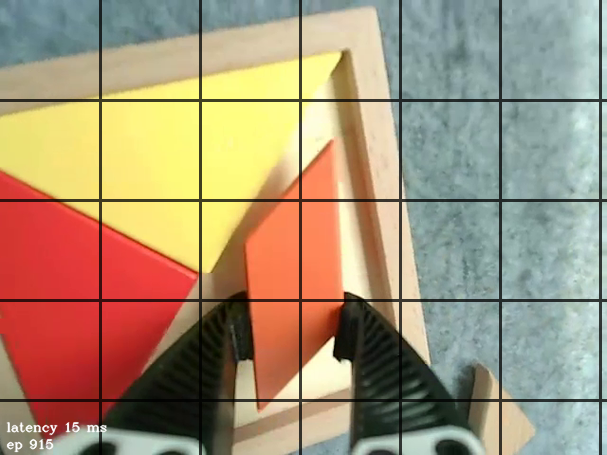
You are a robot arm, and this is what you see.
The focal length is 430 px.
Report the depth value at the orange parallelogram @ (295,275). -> Approximately 10.7 centimetres.
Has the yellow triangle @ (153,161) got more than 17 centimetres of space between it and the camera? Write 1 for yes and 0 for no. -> 0
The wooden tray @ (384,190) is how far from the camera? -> Approximately 12.7 centimetres.
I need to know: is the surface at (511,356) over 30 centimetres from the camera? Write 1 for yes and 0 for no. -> 0
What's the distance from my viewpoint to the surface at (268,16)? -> Approximately 11.7 centimetres.
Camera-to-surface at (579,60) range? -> Approximately 14.3 centimetres.
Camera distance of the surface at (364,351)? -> Approximately 9.7 centimetres.
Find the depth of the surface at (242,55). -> Approximately 10.8 centimetres.
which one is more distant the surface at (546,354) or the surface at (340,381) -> The surface at (546,354).
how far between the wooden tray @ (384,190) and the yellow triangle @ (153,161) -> Approximately 6.4 centimetres.
